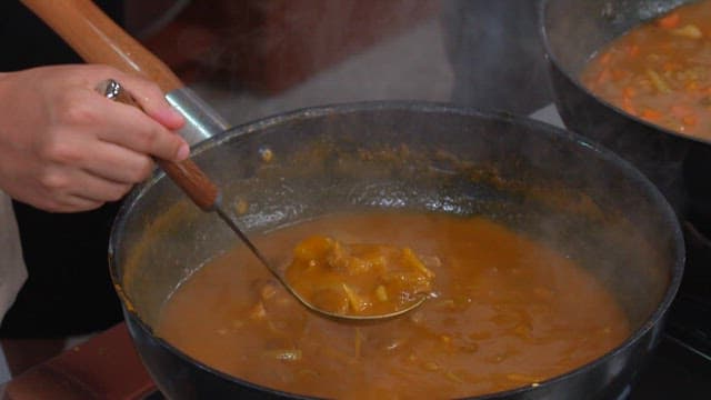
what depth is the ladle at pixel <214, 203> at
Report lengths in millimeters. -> 961 millimeters
